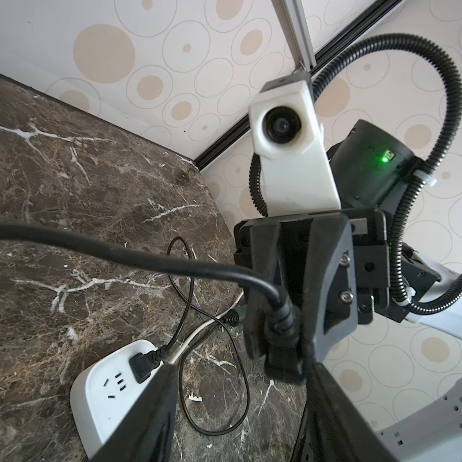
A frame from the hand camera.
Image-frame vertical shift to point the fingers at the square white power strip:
Down
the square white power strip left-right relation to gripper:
Left
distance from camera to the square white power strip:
0.25 meters
